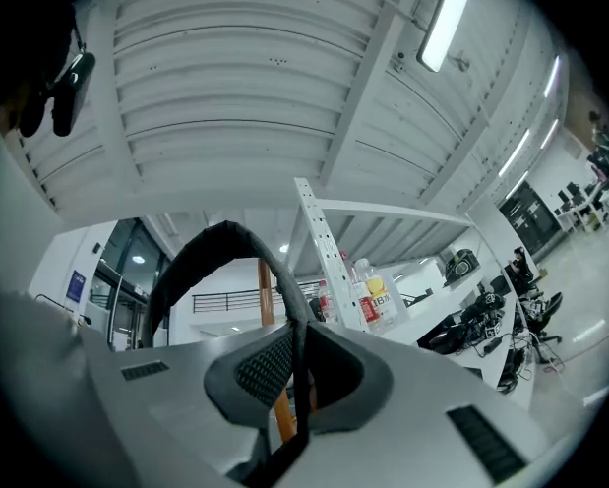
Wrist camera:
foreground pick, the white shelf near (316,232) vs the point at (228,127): the white shelf near (316,232)
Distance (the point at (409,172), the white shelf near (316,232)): 217.6 cm
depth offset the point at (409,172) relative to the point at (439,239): 60.6 cm
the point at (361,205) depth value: 53.4 cm
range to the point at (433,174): 178.8 cm
